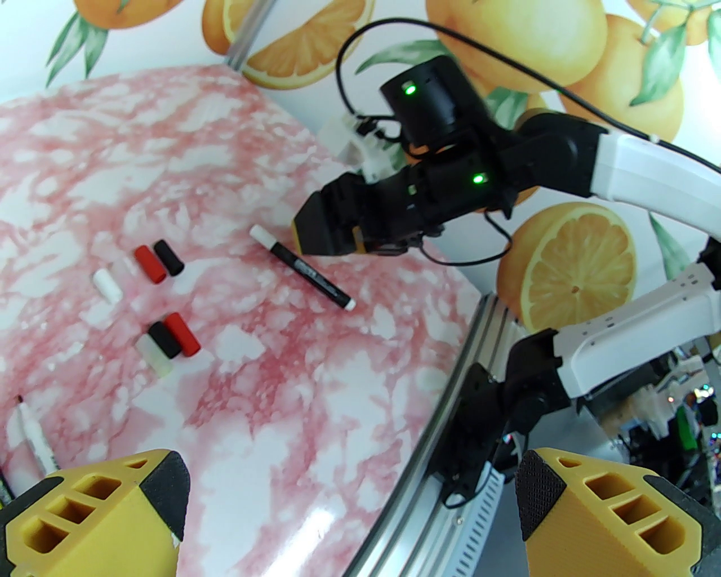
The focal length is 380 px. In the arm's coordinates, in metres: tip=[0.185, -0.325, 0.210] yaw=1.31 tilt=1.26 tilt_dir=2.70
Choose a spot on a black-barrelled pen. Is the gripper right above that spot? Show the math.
Black-barrelled pen: at (307, 272)
Where the gripper would land: (192, 520)
Offset right in the image: about 0.076 m
Offset up in the image: about 0.271 m
Image right, in the arm's axes = (cos(yaw), sin(yaw)) = (cos(1.31), sin(1.31)) = (0.258, 0.966)
Image up, in the arm's axes = (-sin(yaw), cos(yaw)) = (-0.966, 0.258)
Move = offset right * image right + offset up * image up = 0.076 * (0.258, 0.966) + 0.271 * (-0.966, 0.258) = (-0.242, 0.143) m
New position = tip + move = (0.185, -0.325) + (-0.242, 0.143) = (-0.057, -0.182) m
Distance to move = sqrt((-0.242)^2 + 0.143^2) = 0.281 m
Lined up (within 0.02 m)? 0.281 >= 0.02, so no
